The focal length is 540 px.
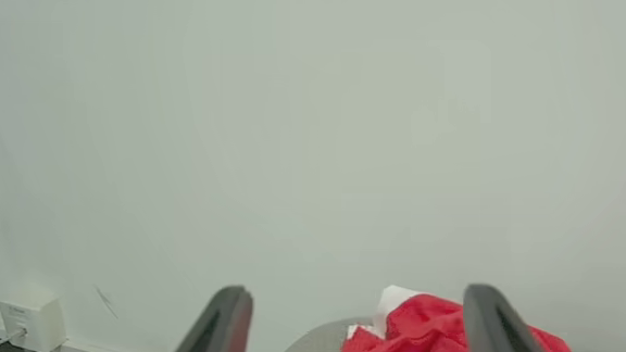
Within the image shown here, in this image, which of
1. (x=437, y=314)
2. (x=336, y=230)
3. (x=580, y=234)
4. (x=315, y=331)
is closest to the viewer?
(x=437, y=314)

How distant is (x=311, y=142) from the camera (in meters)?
0.629

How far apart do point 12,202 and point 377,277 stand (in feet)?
1.902

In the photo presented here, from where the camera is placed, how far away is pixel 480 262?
59.2cm

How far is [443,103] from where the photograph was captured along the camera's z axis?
561 millimetres

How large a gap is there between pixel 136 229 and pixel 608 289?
606 millimetres

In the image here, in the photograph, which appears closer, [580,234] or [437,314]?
[437,314]

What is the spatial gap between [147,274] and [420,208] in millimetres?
420

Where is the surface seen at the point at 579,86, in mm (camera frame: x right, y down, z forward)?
(255, -85, 508)

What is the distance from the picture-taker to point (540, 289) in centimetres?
57.5

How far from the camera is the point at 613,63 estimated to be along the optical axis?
0.492 m

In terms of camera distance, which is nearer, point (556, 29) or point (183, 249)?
point (556, 29)

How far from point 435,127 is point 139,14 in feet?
1.227

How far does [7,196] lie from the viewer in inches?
33.11

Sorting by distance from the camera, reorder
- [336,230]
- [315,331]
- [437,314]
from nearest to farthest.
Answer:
[437,314], [315,331], [336,230]

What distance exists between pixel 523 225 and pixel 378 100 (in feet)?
0.674

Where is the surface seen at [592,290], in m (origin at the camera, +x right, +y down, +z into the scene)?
(0.301, 0.123, 0.555)

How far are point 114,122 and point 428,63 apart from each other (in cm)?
41.6

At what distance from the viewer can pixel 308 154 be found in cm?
63.5

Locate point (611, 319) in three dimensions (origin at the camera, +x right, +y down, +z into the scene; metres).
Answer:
(0.324, 0.156, 0.555)

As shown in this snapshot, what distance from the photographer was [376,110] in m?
0.590

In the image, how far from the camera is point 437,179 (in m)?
0.585

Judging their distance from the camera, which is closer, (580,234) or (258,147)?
(580,234)
